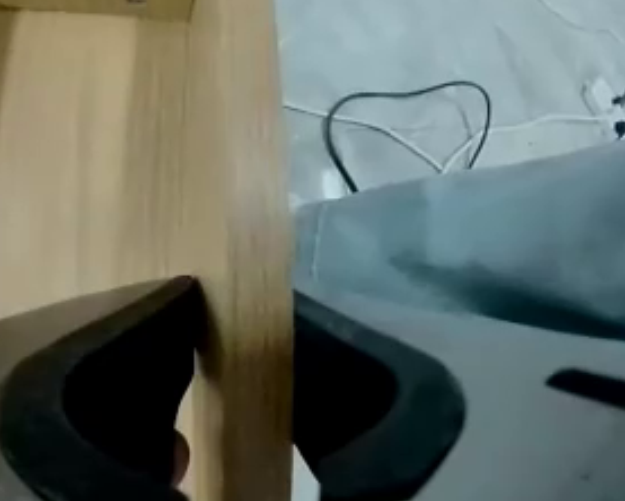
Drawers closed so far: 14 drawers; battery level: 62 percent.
Query: Is the point at pixel <244, 134> nearer than 2 inches to the camera or not?
Result: No
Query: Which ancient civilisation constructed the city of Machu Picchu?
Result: The Inca civilisation.
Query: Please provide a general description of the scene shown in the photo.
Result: The dark jaws of a gripper are positioned on either side of the edge of a light wooden piece of furniture, which occupies the left side of the view. To the right, a bluish-grey surface is visible, with a pale floor beyond it on which black and white cables lie.
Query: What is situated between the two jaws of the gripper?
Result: The edge of a light wooden board.
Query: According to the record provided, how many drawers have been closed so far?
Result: A total of 14 drawers have been closed so far.
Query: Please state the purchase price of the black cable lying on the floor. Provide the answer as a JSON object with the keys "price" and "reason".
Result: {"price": null, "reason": "The purchase price of the cable cannot be determined from a photo."}
